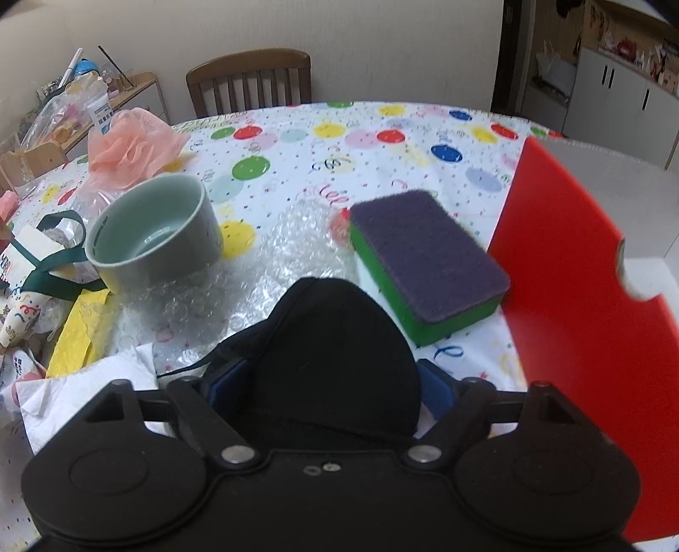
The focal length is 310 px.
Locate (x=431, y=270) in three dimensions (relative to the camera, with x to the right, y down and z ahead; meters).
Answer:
(0.058, -0.011, 0.181)

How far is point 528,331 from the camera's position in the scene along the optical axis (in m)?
0.160

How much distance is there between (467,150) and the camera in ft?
1.095

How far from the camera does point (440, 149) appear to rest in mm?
334

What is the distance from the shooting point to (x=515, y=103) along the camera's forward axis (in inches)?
87.08

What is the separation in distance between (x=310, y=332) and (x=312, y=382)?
0.075 ft

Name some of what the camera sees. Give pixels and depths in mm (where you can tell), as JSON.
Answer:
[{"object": "grey-green ceramic cup", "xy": [155, 238]}, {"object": "black fabric face mask", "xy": [335, 353], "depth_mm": 133}]

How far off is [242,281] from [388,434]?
0.494 ft

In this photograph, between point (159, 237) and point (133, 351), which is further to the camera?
point (159, 237)

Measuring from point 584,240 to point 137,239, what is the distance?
273mm

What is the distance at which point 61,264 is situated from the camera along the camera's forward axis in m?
0.171

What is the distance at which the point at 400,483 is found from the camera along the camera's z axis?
48mm

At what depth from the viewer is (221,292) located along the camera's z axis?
205 mm

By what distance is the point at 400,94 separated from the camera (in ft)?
3.262

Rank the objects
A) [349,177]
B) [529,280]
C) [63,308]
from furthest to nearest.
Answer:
[349,177] → [63,308] → [529,280]

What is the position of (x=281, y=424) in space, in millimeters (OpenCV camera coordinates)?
(-21, 54, 117)

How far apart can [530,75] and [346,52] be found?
2.279m

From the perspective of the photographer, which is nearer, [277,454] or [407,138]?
[277,454]
